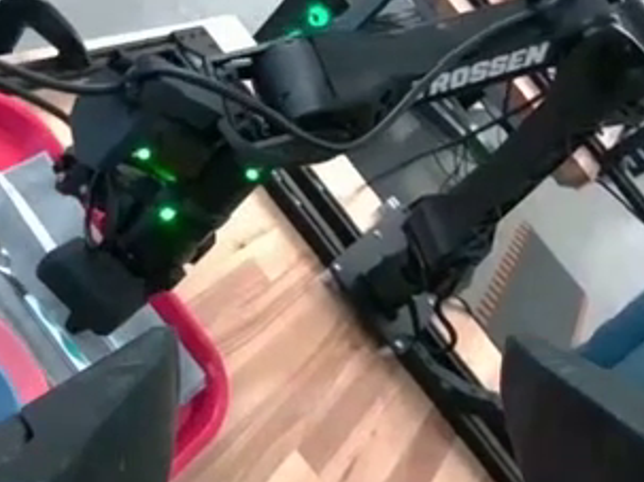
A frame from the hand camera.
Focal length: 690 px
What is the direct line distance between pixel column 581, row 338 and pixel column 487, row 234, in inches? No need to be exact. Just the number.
109

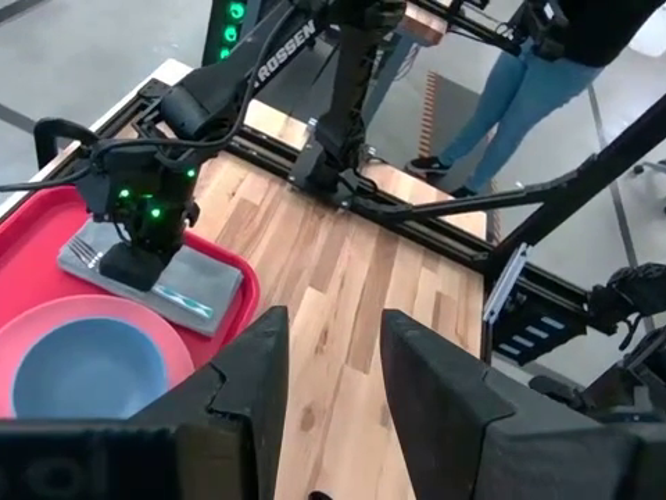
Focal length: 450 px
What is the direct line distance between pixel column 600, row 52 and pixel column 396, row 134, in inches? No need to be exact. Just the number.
51

